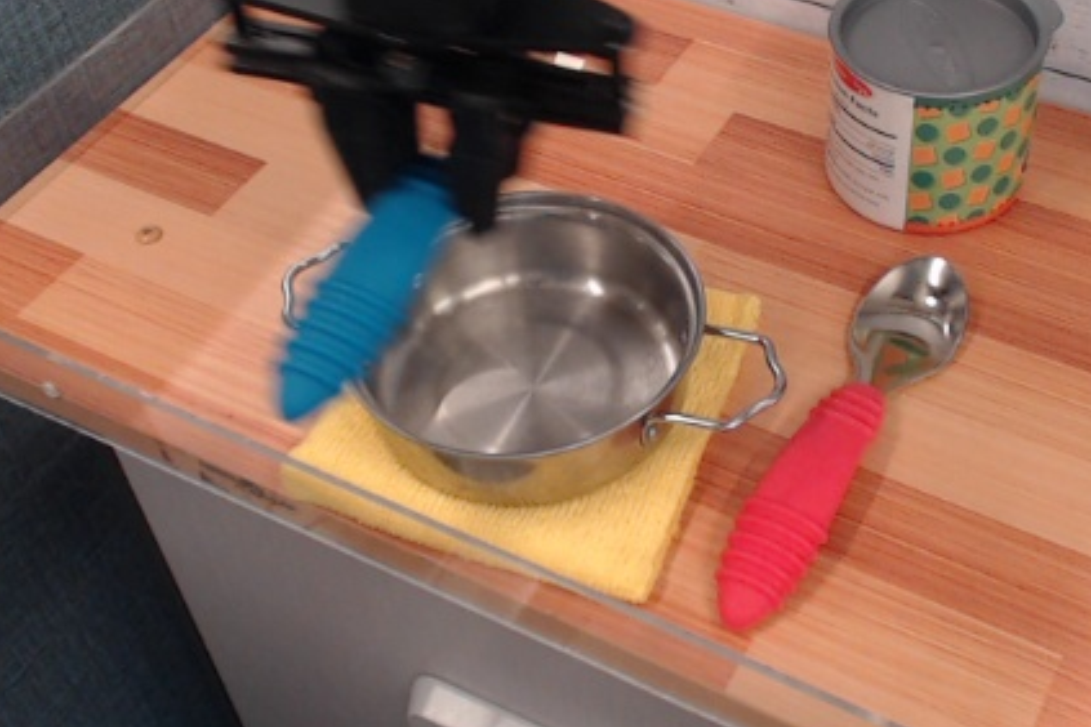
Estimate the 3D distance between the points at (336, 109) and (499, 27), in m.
0.048
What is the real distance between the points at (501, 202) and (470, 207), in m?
0.008
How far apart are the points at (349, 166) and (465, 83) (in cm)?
4.1
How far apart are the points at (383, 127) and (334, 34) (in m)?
0.028
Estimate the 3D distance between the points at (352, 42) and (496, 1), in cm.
3.7
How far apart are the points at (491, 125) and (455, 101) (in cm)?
1.0
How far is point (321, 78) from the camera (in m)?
0.364
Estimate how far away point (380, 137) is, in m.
0.383
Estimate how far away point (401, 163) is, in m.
0.402
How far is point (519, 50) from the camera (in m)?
0.364
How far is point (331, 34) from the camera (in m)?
0.365
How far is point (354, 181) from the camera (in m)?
0.390
